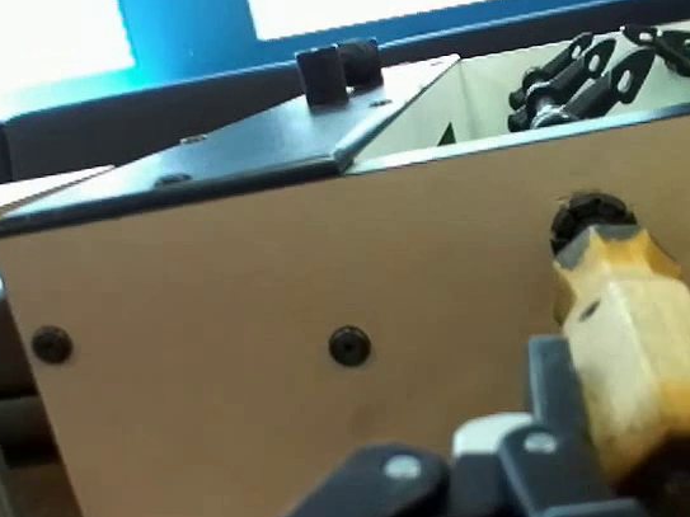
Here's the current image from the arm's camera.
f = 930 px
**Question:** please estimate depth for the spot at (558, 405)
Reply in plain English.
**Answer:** The camera's distance to the spot at (558, 405) comes out to 0.135 m.

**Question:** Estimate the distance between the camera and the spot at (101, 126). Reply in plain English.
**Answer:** The estimated depth of the spot at (101, 126) from the camera is 3.024 m.

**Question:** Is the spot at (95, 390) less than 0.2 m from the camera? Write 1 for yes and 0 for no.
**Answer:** 0

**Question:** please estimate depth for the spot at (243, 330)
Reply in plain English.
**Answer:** The distance from the camera to the spot at (243, 330) is 0.324 m.

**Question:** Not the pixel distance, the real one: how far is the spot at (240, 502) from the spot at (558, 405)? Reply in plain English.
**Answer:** The estimated distance from the spot at (558, 405) to the spot at (240, 502) is 0.228 m.

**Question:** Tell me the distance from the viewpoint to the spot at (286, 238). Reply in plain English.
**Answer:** The spot at (286, 238) appears at a camera distance of 0.313 m.

